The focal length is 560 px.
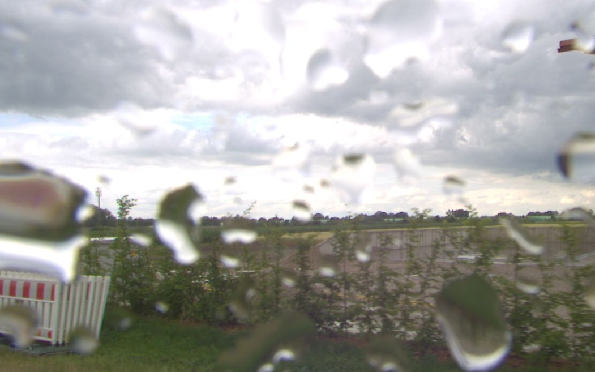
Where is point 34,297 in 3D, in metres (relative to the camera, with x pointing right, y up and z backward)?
(-4.19, -1.75, -9.37)

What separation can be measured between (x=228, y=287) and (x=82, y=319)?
2330 mm

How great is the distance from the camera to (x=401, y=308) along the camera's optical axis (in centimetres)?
763

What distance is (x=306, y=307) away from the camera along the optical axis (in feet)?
27.3

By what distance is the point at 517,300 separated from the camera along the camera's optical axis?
21.9 ft

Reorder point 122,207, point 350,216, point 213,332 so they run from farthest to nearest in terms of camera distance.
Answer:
point 122,207 > point 213,332 > point 350,216

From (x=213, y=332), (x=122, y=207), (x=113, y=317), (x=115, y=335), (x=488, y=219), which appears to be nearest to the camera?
(x=488, y=219)

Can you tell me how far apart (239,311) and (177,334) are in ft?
3.52

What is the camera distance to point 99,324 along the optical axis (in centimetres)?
942

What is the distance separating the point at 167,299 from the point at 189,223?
1480 mm

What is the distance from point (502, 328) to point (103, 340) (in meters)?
6.61

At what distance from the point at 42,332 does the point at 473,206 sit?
6838 millimetres

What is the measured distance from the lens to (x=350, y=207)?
8.30m

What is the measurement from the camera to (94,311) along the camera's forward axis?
936 cm

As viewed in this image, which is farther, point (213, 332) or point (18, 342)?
point (18, 342)

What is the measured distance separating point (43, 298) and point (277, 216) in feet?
12.8

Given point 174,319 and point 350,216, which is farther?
point 174,319

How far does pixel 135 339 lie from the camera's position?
9.42m

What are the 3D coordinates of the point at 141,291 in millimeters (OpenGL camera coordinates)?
(-2931, -1951, -10797)

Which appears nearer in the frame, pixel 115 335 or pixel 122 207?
pixel 115 335

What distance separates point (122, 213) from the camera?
37.4ft

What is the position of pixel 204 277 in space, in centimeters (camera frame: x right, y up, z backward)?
(-162, -157, -992)

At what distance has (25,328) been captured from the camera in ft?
30.6
